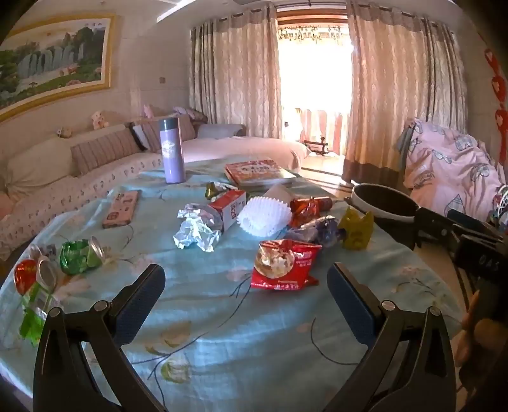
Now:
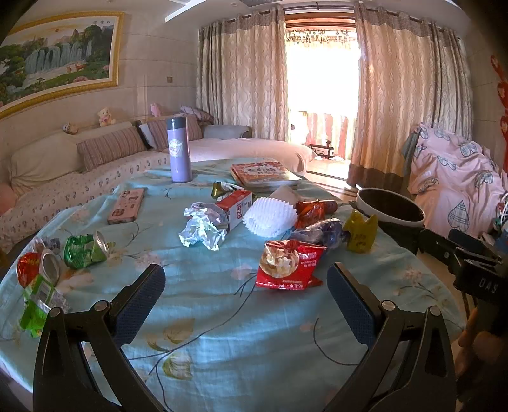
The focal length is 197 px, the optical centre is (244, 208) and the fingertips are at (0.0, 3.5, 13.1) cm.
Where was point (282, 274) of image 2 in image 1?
[277, 274]
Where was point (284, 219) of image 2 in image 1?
[279, 218]
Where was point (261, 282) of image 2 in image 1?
[256, 283]
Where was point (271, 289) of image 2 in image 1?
[266, 290]
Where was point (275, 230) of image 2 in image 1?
[269, 230]
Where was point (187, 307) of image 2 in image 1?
[183, 310]
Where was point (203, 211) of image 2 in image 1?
[197, 212]
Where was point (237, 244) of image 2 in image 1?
[232, 245]
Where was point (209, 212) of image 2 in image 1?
[202, 213]
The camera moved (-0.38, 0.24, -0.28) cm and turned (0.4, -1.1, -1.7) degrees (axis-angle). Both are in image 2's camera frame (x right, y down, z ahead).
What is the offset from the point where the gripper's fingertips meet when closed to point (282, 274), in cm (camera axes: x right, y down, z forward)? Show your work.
Same point in image 1: (277, 274)
Lens distortion: small
Corrected for the turn = (277, 274) rotated by (-0.4, 1.1, 1.7) degrees = (279, 277)
Shift in x = 279 - 282 = -3 px, too small to triangulate
Depth by eye: about 21.2 cm
Right of the camera: about 4.3 cm
Down from the camera: about 7.5 cm
Offset = (right, down, depth) - fingertips = (4.3, 7.5, 21.2) - (0.0, 3.5, 13.1) = (4.3, 4.0, 8.1) cm
Between the fingers? no
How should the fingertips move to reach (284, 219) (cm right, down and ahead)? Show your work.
Same point in image 1: (279, 218)
Lens distortion: small
Corrected for the turn = (279, 218) rotated by (-0.4, 1.1, 1.7) degrees = (283, 221)
Shift in y = 221 - 219 = 2 px, too small to triangulate
Depth by eye: about 31.0 cm
Right of the camera = (x - centre x) * depth / focal length = (284 - 244) * 31.0 / 197 = 6.3 cm
Down from the camera = (y - centre y) * depth / focal length = (219 - 208) * 31.0 / 197 = 1.7 cm
Offset = (right, down, depth) - fingertips = (6.3, 1.7, 31.0) - (0.0, 3.5, 13.1) = (6.3, -1.8, 17.9) cm
Between the fingers? no
